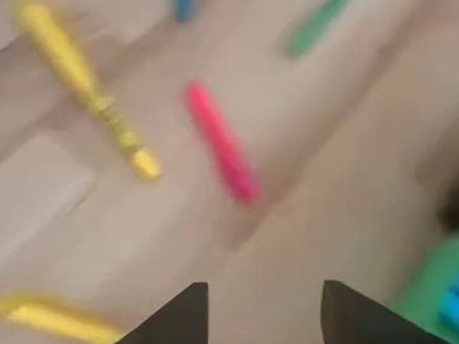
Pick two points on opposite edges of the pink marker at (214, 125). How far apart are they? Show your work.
Real size ≈ 8.5 cm
Edges: (193, 82), (250, 199)
Apparent size = sqrt((250 - 193)^2 + (199 - 82)^2) = 130 px
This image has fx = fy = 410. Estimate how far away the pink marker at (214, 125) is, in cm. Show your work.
Depth = focal length * real size / apparent size = 410 * 8.5 / 130 = 26.8 cm
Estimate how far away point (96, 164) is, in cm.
24.1
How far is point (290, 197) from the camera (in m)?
0.273
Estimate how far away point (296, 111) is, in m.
0.289
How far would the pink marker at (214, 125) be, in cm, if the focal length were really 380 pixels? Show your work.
Depth = focal length * real size / apparent size = 380 * 8.5 / 130 = 24.8 cm
